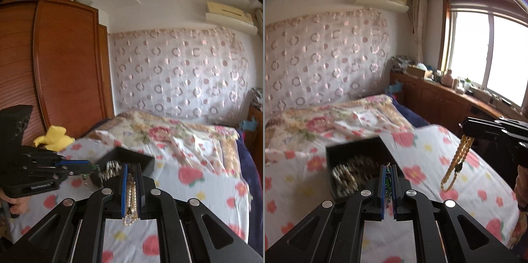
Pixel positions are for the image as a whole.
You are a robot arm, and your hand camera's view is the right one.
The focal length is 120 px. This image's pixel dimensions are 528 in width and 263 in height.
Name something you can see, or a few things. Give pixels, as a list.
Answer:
- thin green-beaded chain (388, 182)

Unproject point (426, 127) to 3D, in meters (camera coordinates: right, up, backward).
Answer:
(0.110, 0.014, -0.455)

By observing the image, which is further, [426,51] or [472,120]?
[426,51]

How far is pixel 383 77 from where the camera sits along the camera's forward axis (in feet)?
6.696

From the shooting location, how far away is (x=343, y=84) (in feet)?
5.696

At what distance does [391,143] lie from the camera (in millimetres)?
358

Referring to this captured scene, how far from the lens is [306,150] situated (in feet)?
1.995

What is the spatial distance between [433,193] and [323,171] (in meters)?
0.251

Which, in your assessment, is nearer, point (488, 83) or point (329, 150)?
point (329, 150)

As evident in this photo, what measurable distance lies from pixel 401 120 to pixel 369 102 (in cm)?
43.4

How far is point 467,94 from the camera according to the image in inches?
52.95

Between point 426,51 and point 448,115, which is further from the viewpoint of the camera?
point 426,51

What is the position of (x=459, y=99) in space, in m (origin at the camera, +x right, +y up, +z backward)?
(0.695, 0.355, -1.209)

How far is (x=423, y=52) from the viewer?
5.950 feet

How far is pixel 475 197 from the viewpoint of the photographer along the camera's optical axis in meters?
0.225

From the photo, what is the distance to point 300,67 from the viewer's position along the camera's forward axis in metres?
1.167

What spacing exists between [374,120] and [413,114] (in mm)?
371

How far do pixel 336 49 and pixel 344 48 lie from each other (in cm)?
12.3
